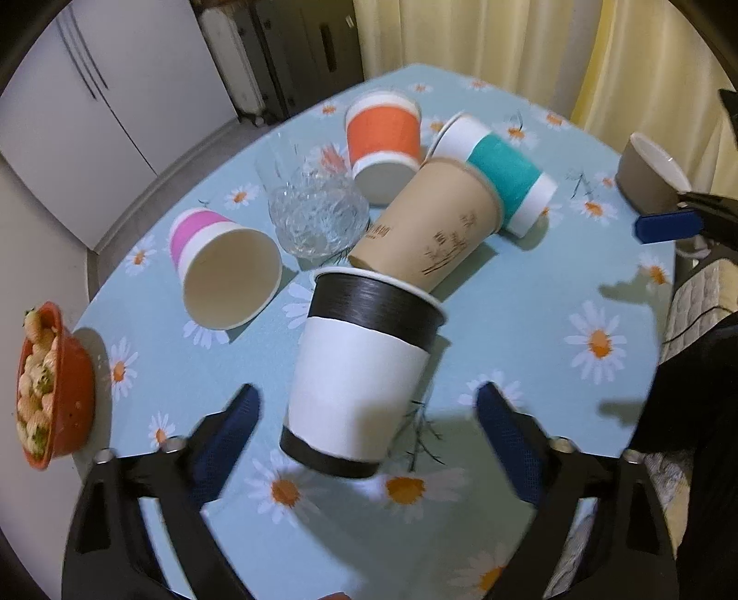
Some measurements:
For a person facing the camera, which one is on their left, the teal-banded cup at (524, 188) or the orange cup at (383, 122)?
The teal-banded cup
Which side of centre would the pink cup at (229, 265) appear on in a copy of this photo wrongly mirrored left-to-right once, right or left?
Right
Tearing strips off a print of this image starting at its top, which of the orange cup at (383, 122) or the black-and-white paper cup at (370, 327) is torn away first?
The orange cup
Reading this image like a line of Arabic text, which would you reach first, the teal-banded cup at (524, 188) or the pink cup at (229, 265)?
The teal-banded cup
